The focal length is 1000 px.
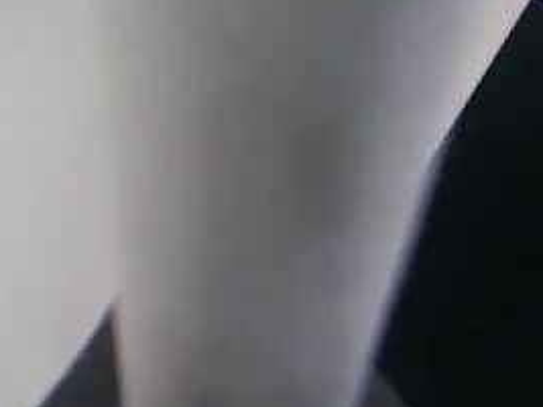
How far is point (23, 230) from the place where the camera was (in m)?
0.338

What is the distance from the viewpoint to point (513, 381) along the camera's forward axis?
1.455 ft

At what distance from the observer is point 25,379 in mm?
345

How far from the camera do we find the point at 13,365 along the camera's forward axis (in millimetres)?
343

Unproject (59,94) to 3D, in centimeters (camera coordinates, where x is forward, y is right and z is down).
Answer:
(33.4, -7.2, -3.7)

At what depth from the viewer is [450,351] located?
17.28 inches

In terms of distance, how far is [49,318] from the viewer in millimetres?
343

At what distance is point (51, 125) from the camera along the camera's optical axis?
13.19 inches

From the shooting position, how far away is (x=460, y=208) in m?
0.432

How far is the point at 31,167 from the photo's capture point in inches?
13.22
